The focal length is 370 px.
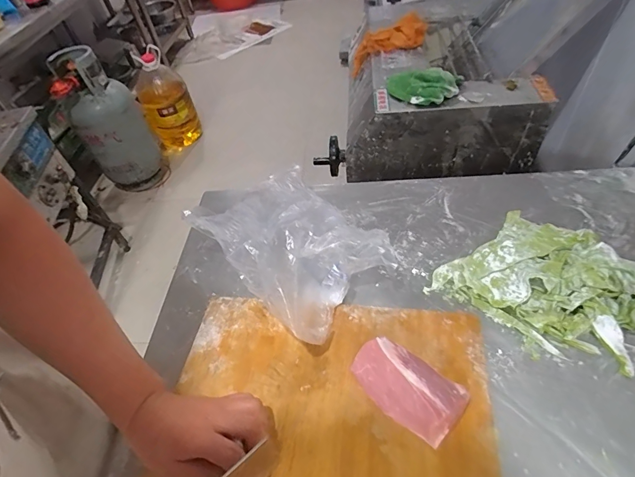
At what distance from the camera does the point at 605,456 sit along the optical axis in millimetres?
400

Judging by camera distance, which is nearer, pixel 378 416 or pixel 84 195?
pixel 378 416

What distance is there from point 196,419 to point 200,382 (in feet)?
0.318

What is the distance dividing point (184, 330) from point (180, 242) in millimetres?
1670

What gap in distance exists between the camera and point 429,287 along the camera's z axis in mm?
552

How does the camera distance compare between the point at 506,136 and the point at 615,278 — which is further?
the point at 506,136

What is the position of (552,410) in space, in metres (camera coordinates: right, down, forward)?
(0.270, 0.197, 0.429)

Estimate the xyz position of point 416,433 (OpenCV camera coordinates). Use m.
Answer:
(0.106, 0.210, 0.402)

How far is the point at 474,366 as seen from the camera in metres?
0.448

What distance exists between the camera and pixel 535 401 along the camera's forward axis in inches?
17.22

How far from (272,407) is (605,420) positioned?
37.5cm

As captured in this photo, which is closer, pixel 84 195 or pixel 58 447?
pixel 58 447

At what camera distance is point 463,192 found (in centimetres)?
68.3

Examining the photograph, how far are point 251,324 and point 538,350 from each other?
37.2 centimetres

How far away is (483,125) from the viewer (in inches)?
31.25

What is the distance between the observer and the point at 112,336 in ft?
1.369

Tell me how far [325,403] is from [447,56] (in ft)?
3.395

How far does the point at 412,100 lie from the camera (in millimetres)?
771

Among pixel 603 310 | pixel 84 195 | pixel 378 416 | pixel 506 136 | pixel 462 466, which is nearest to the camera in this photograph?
pixel 462 466

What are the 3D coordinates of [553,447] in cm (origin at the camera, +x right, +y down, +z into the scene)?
(25.7, 22.7, 40.9)

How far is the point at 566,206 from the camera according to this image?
64.4 centimetres

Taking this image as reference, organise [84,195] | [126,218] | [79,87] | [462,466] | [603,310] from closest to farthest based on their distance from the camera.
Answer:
[462,466] < [603,310] < [84,195] < [79,87] < [126,218]

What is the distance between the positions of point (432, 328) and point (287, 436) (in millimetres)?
221
